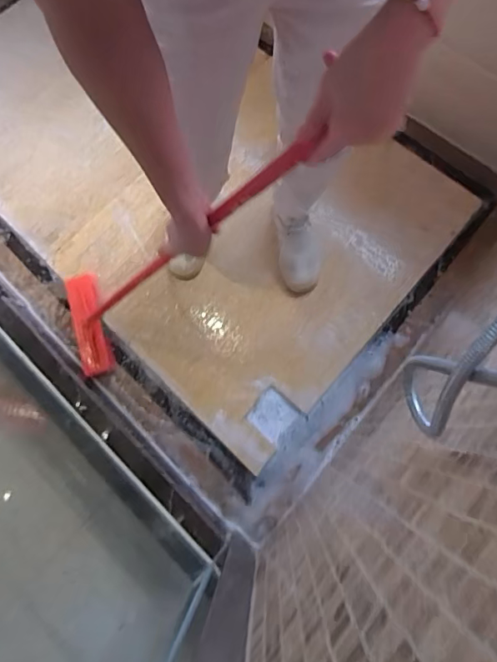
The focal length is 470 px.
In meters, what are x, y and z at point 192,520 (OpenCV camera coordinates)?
(-0.109, 0.352, 0.997)

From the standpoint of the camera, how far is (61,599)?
3.583 ft

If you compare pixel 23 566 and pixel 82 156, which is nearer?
pixel 23 566

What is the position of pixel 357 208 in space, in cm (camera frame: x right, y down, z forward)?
(28.1, -32.2, 118.7)

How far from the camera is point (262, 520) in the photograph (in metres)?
1.099

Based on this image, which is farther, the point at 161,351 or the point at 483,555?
the point at 161,351

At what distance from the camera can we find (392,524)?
1.635ft

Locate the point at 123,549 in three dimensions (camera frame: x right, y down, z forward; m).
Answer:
(-0.266, 0.448, 1.109)

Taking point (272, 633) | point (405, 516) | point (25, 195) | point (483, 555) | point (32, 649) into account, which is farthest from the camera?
point (25, 195)

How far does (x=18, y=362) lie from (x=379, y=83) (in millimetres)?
963

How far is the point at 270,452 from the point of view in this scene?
1.121 metres

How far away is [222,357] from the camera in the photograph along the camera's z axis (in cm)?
115.0

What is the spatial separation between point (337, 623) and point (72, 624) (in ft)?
2.724

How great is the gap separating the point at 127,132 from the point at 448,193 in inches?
39.50

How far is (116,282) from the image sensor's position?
3.855ft

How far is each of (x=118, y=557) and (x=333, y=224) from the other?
2.930 feet

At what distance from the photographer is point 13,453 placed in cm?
113.5

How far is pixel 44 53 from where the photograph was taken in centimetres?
122.3

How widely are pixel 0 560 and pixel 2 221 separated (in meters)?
0.787

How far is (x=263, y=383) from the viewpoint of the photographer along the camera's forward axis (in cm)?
113.8

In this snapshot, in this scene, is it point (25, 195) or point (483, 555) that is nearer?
point (483, 555)

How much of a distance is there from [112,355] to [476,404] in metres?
0.860

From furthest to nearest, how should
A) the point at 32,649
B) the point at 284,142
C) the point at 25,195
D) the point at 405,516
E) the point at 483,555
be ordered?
1. the point at 25,195
2. the point at 32,649
3. the point at 284,142
4. the point at 405,516
5. the point at 483,555
